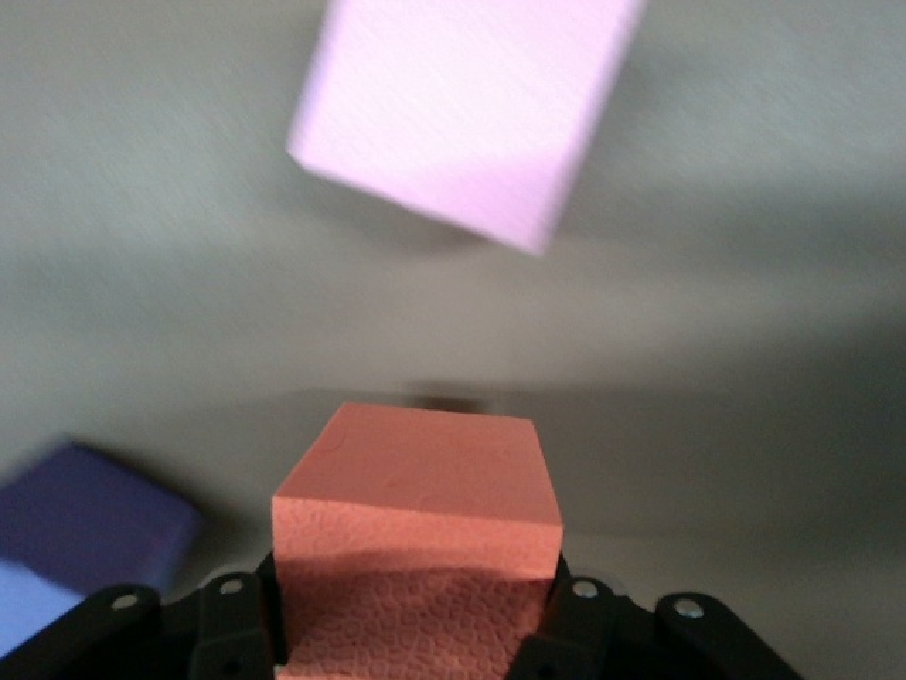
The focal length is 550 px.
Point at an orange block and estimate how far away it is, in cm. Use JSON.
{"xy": [419, 524], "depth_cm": 11.6}
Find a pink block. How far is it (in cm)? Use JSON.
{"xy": [455, 109], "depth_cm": 12.0}
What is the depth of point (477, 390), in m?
0.202
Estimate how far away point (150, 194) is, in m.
0.188
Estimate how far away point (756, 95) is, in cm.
17.4
